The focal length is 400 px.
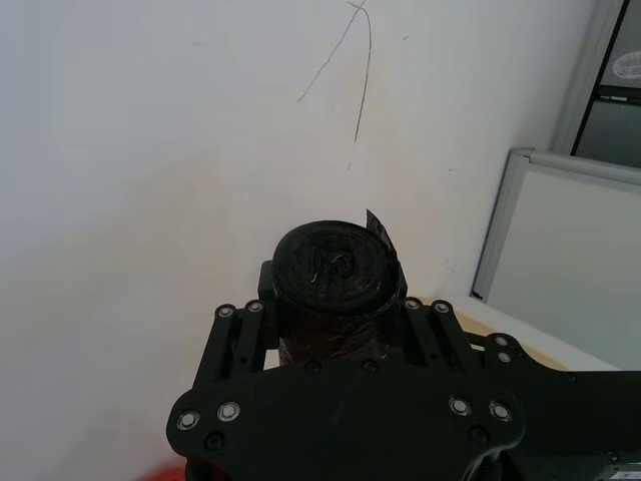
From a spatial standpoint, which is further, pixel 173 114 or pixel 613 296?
pixel 613 296

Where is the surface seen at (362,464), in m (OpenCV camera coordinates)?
(0.009, 0.054, 0.093)

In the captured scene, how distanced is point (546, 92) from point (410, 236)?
1.313 ft

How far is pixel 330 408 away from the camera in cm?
10.6

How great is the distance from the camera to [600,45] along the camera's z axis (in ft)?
2.376

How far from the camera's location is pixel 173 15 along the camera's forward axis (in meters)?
0.202

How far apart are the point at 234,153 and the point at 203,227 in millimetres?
56

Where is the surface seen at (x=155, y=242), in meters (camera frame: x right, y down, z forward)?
(-0.107, 0.005, 0.252)

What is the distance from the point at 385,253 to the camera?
0.575 ft

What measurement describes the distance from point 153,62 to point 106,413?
0.249m

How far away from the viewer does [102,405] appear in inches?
11.20

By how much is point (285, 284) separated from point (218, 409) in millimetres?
66

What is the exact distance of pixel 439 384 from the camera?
11.2 cm

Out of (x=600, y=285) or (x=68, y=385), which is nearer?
(x=68, y=385)

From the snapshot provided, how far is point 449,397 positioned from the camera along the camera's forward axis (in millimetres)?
108

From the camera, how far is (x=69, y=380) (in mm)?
256

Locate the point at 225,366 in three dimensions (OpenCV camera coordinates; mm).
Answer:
(-34, 47, 141)

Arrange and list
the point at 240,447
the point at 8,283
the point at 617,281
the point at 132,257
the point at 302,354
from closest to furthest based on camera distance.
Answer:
the point at 240,447
the point at 302,354
the point at 8,283
the point at 132,257
the point at 617,281

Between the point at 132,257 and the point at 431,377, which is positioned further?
the point at 132,257

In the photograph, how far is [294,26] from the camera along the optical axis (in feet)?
0.837

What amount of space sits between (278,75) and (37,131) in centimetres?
14.3

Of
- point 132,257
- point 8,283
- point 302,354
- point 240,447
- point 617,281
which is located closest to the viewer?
point 240,447

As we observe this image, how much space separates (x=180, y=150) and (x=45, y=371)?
0.160 m
